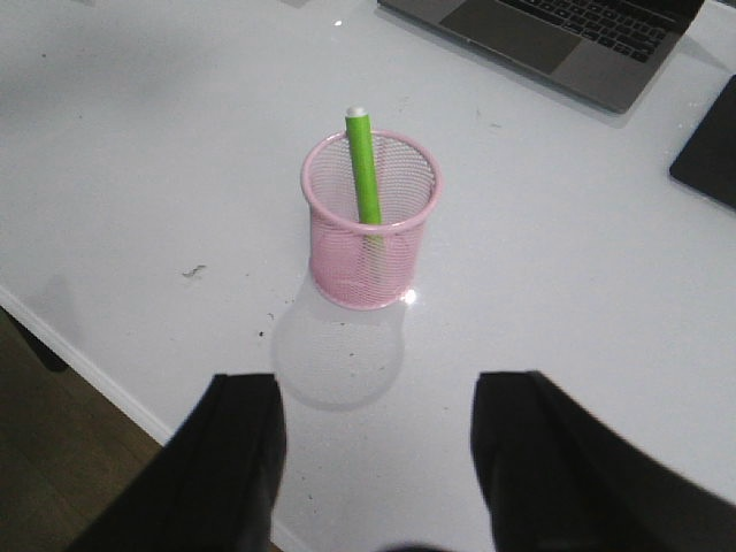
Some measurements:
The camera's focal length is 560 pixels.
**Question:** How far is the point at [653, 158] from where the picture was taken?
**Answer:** That's 0.535 metres.

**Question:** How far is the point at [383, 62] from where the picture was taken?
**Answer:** That's 0.593 metres.

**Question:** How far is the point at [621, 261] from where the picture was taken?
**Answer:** That's 0.460 metres.

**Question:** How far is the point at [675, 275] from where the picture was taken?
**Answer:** That's 0.456 metres.

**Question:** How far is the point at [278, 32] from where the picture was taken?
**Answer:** That's 0.611 metres.

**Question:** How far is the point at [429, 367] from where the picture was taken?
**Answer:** That's 0.394 metres.

